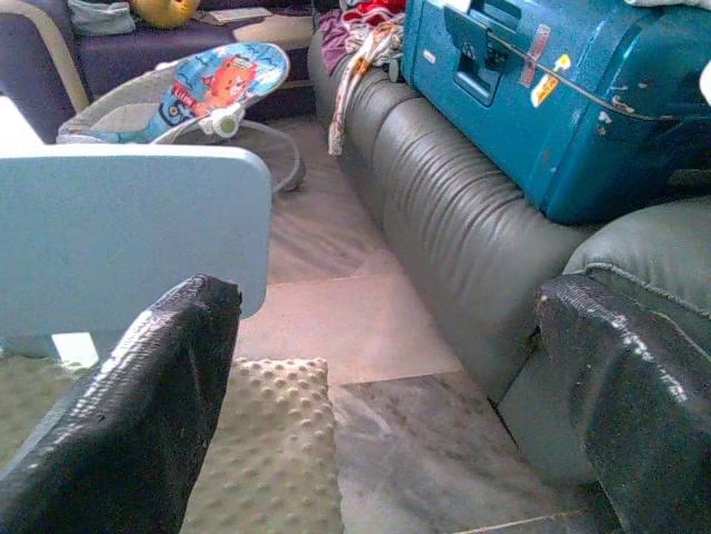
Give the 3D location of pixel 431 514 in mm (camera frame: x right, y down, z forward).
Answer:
(130, 465, 809)

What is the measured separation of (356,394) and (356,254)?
43.7cm

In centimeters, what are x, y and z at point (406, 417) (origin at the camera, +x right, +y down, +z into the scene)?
(9.8, 33.7, 93.8)

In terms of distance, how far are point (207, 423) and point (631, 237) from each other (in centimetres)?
55.2

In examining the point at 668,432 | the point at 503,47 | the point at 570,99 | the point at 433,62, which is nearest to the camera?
the point at 668,432

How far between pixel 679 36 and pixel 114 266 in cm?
65.4

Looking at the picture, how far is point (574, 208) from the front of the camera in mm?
635

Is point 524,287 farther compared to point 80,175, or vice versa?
point 524,287

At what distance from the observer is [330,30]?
4.261 ft

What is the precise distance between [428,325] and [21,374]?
0.822 m

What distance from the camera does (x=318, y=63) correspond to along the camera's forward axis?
1365 millimetres

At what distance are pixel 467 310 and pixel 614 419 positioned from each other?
73.3 cm

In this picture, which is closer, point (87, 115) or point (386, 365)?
point (386, 365)

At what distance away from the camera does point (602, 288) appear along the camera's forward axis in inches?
3.43

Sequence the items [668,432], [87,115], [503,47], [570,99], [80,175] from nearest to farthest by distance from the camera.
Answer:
[668,432] → [80,175] → [570,99] → [503,47] → [87,115]

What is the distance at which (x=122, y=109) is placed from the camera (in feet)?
4.503

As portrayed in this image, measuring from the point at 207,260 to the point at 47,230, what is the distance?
0.146 metres

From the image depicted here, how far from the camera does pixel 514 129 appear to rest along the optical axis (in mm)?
707

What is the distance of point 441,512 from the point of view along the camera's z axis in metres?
0.812

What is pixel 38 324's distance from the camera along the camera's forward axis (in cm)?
48.0

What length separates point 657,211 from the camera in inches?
20.90

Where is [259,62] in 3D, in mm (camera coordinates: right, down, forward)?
(-303, -582, 1391)

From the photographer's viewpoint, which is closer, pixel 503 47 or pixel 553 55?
pixel 553 55
